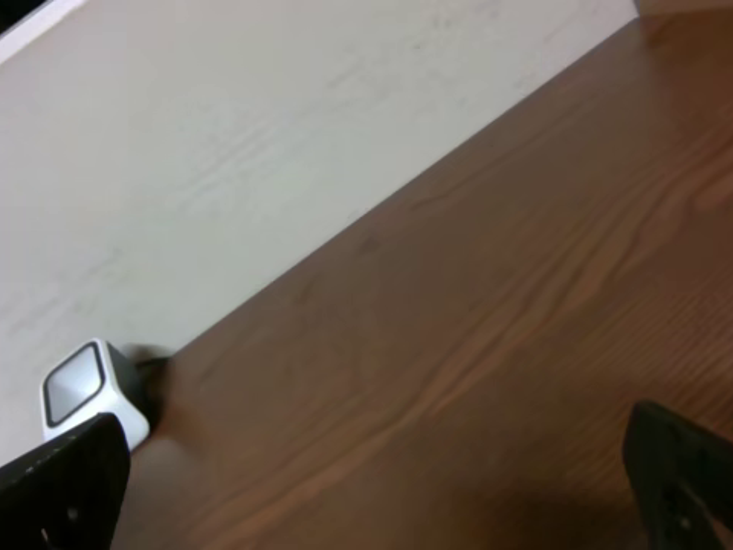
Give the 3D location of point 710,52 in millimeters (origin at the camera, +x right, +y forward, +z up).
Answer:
(323, 459, 209)

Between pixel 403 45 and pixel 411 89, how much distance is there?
4.9 centimetres

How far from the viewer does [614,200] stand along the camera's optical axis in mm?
377

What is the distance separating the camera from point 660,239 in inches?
12.74

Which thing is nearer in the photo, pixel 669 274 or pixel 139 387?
pixel 669 274

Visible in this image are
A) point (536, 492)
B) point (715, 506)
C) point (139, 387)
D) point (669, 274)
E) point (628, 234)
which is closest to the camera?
point (715, 506)

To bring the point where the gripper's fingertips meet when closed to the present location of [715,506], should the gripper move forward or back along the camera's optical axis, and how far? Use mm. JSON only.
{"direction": "back", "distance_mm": 21}

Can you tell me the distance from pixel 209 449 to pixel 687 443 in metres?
0.415

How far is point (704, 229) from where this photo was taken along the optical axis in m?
0.308

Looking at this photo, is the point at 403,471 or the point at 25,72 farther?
the point at 25,72

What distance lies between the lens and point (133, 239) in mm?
569

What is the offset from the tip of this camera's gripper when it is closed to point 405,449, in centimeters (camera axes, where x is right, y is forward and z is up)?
(2.5, 21.7, -7.6)

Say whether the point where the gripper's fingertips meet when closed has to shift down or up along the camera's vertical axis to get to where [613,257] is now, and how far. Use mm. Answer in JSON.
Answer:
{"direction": "up", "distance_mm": 46}

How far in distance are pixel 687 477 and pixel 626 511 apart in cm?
16.7

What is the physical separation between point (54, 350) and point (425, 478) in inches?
20.23

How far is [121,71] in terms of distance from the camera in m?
0.507

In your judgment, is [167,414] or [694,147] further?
[167,414]

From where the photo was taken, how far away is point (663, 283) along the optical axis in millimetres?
296

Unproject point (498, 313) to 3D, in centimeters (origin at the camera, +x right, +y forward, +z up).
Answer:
(9.5, 35.5, -2.8)

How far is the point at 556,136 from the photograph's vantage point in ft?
1.651

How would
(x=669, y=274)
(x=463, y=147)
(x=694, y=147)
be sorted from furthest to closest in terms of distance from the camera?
(x=463, y=147)
(x=694, y=147)
(x=669, y=274)

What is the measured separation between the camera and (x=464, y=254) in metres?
0.435

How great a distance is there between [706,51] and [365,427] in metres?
0.471

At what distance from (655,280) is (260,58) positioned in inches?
17.42

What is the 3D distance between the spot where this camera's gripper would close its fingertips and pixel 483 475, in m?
0.199

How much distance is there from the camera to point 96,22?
0.489 metres

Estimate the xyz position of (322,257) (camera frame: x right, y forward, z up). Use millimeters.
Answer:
(-52, 594, 21)
